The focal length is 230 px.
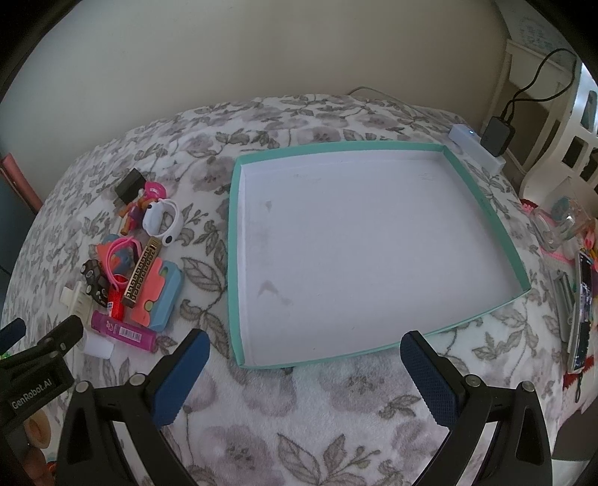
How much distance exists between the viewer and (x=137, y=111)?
41.8 centimetres

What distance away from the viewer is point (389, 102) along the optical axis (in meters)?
0.379

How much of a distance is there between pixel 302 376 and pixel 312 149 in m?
0.244

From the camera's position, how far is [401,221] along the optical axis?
226 millimetres

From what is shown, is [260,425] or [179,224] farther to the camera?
[179,224]

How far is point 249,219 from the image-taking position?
0.237 metres

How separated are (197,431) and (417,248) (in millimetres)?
267

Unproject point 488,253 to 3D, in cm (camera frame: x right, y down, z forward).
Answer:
(21.4, -1.2, 20.3)

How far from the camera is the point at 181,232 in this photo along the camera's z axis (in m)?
0.241

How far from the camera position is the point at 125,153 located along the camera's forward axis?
0.371 metres

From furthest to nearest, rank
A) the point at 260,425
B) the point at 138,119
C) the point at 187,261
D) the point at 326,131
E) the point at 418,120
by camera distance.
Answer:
1. the point at 138,119
2. the point at 418,120
3. the point at 326,131
4. the point at 187,261
5. the point at 260,425

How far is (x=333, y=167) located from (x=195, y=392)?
0.286 m

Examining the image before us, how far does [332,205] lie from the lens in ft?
0.787

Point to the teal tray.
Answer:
(234,243)

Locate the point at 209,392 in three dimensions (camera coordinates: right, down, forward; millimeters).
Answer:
(-79, 108, 160)

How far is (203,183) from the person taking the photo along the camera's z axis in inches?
10.91

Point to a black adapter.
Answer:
[497,135]

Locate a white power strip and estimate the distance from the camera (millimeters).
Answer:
(475, 148), 278 millimeters

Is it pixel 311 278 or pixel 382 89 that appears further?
pixel 382 89

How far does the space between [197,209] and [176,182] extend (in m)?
0.082
